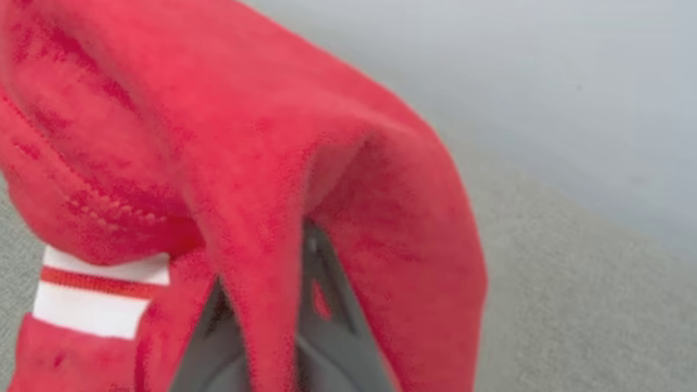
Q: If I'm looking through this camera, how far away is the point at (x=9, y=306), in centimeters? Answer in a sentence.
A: The distance from the camera to the point at (x=9, y=306) is 27.6 cm.
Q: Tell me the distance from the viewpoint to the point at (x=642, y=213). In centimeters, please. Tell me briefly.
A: The point at (x=642, y=213) sits 60.0 cm from the camera.
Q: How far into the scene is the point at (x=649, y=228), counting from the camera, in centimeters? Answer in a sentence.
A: The range from the camera to the point at (x=649, y=228) is 60.5 cm.
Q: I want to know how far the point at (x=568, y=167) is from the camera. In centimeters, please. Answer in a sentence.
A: Relative to the camera, the point at (x=568, y=167) sits at a depth of 60.9 cm.
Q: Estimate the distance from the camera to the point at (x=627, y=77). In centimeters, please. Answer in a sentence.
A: In this image, the depth of the point at (x=627, y=77) is roughly 52.9 cm.
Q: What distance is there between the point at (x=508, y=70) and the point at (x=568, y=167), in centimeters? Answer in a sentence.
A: In the real scene, the point at (x=508, y=70) and the point at (x=568, y=167) are separated by 11.2 cm, point to point.
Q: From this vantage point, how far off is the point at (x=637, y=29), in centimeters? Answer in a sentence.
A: Seen from the camera, the point at (x=637, y=29) lies at a depth of 50.2 cm.
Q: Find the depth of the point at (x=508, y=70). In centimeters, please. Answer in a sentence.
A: The point at (x=508, y=70) appears at a camera distance of 57.6 cm.
